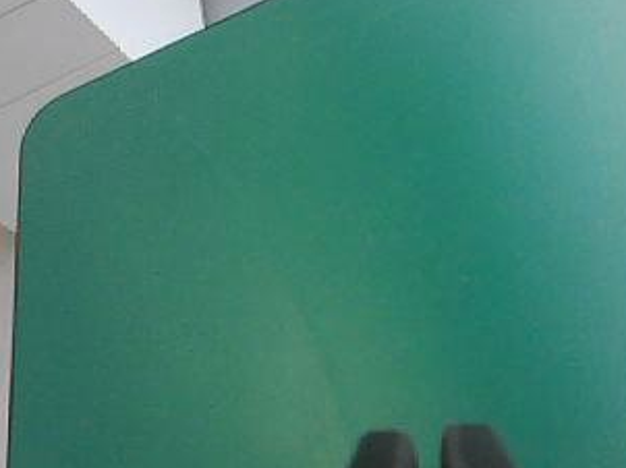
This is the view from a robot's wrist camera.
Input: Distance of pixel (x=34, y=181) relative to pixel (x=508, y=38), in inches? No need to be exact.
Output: around 12 in
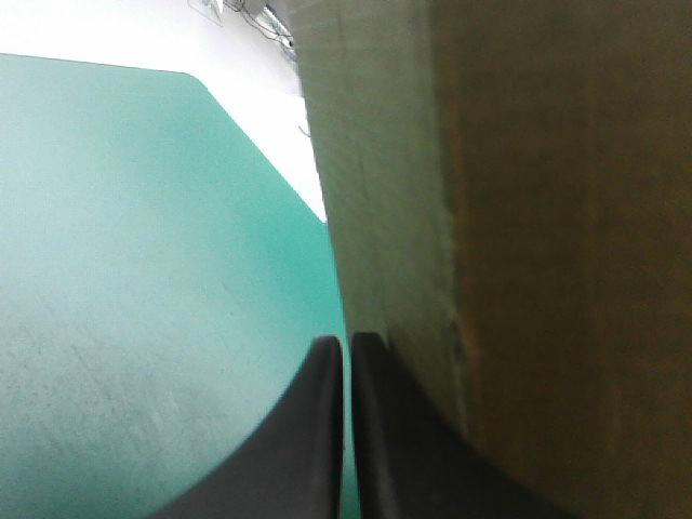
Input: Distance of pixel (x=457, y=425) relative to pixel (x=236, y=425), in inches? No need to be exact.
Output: around 17 in
